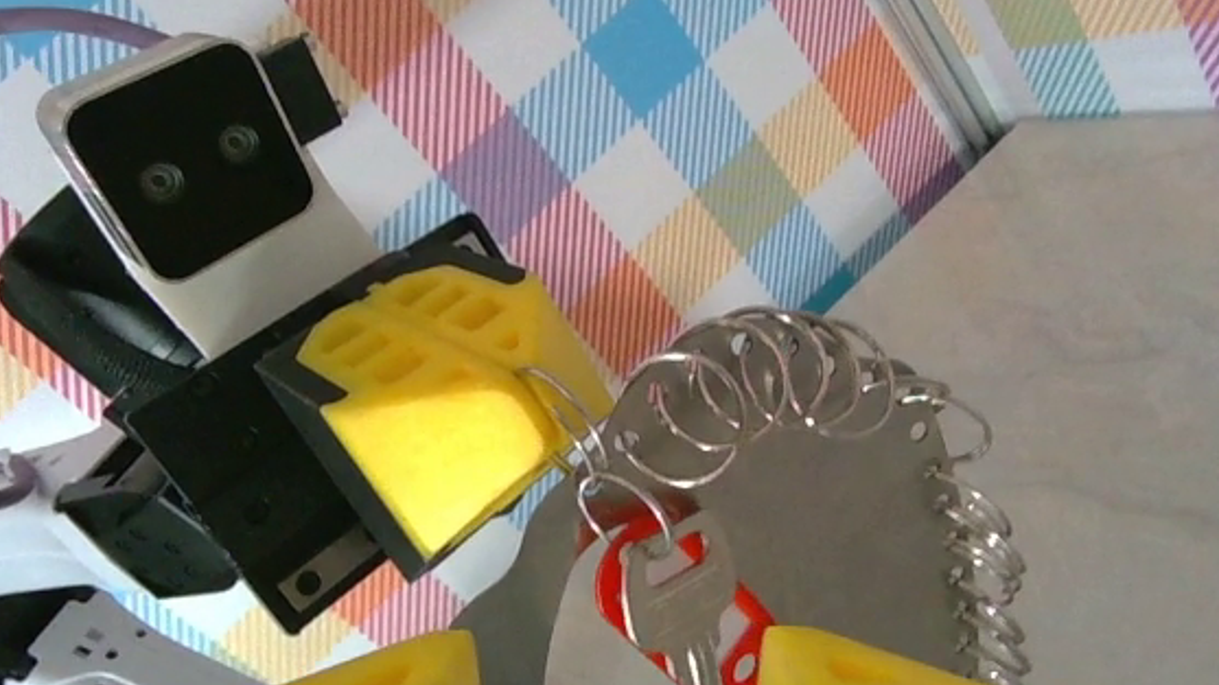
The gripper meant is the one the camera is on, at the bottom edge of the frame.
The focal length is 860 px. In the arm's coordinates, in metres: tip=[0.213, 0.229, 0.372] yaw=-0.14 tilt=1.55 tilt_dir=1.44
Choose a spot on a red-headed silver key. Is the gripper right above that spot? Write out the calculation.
Red-headed silver key: pixel (683, 613)
Spot straight below the gripper: below the picture
Offset right in the picture ~ -0.012 m
Offset up in the picture ~ 0.047 m
Picture right, in the arm's axes = (cos(yaw), sin(yaw)) = (cos(-0.14), sin(-0.14)) = (0.990, -0.140)
Picture up, in the arm's axes = (-sin(yaw), cos(yaw)) = (0.140, 0.990)
Move = offset right * picture right + offset up * picture up = -0.012 * (0.990, -0.140) + 0.047 * (0.140, 0.990) = (-0.005, 0.048) m
Goal = tip + move = (0.213, 0.229) + (-0.005, 0.048) = (0.208, 0.277) m
Distance to move = sqrt((-0.005)**2 + 0.048**2) = 0.048 m
Lined up (within 0.02 m)? 0.048 >= 0.02, so no
